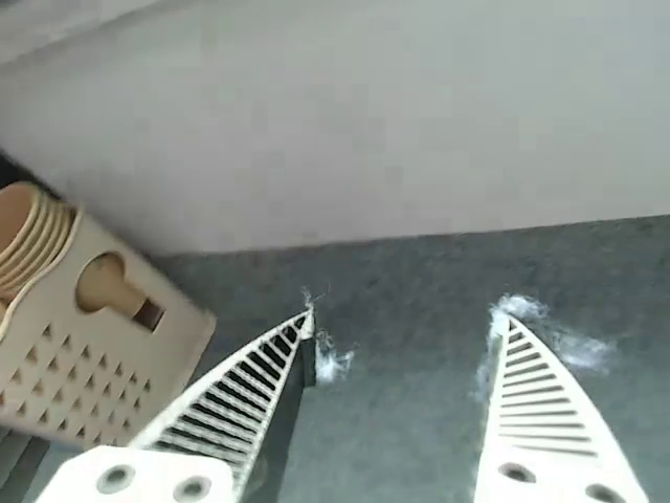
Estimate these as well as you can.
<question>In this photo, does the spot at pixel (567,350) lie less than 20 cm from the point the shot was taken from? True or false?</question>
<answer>false</answer>
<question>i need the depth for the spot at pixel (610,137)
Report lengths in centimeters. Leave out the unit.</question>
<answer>29</answer>
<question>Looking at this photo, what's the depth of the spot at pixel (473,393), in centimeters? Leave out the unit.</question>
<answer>31</answer>
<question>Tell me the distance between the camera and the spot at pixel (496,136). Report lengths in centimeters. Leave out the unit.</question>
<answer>31</answer>
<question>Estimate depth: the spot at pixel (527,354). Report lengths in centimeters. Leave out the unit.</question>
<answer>11</answer>
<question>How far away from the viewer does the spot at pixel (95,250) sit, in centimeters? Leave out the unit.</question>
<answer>33</answer>
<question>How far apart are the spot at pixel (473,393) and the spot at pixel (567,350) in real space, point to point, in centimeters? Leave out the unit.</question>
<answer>6</answer>
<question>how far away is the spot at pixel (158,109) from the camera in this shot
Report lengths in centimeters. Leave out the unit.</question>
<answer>35</answer>
